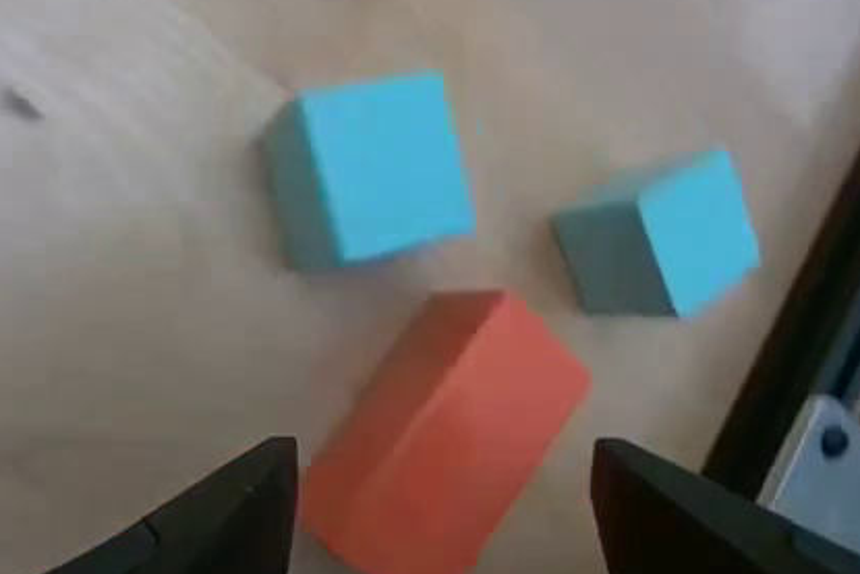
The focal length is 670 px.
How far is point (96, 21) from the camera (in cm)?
12.5
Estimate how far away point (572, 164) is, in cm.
16.8
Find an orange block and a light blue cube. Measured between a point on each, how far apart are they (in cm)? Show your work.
Orange block: at (421, 469), depth ≈ 12.5 cm
Light blue cube: at (369, 183), depth ≈ 11.6 cm
Difference across the image ≈ 5.2 cm
Depth difference = 12.5 - 11.6 = 0.9 cm
Straight-line distance = sqrt(difference across the image^2 + depth difference^2) = sqrt(5.2^2 + 0.9^2) = 5.3 cm
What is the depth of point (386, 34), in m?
0.147
